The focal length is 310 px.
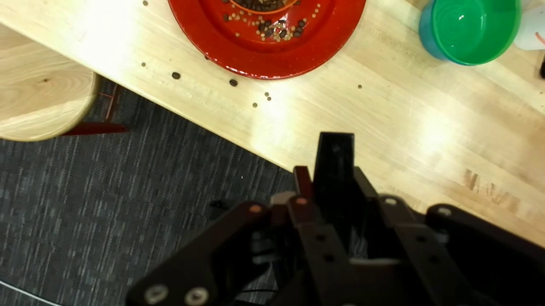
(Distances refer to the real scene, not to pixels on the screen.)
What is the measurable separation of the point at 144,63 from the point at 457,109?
1.492 ft

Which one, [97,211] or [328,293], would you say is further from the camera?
[97,211]

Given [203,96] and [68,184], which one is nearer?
[203,96]

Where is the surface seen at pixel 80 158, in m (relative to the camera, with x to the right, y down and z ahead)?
(-0.866, 0.024, 1.407)

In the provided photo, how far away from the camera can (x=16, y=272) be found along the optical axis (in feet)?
4.771

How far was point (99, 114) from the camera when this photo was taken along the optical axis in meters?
1.361

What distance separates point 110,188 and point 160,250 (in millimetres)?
377

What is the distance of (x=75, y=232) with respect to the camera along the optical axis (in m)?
1.454

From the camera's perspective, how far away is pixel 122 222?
4.822 ft

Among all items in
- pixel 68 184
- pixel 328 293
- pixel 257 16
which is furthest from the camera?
pixel 68 184

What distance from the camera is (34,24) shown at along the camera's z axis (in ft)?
1.274

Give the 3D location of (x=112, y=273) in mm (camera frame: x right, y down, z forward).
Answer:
(-771, 580, 1505)

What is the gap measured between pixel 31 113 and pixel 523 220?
39.12 inches

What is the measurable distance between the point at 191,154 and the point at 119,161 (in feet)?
1.066

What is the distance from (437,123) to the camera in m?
0.471

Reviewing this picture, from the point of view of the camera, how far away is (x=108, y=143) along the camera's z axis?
4.625 ft

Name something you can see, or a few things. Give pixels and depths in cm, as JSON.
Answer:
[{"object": "red plate", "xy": [276, 61], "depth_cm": 41.5}, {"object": "wooden stool", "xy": [38, 97], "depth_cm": 69.9}]

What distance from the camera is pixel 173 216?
4.889 feet
